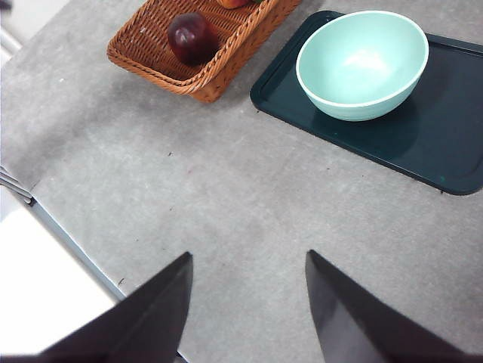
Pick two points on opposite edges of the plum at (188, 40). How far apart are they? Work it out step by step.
Real size ≈ 6.1 cm
Edges: (172, 50), (212, 27)
Apparent size = √((212 − 172)² + (50 − 27)²) = 46 px
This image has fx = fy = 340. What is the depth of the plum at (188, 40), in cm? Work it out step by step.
Distance from the camera = focal length × real size / apparent size = 340 × 6.1 / 46 = 45.1 cm
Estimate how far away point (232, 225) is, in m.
0.352
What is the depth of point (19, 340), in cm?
37.0
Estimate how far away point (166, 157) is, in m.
0.425
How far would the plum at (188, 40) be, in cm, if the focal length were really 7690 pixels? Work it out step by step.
Distance from the camera = focal length × real size / apparent size = 7690 × 6.1 / 46 = 1019.8 cm
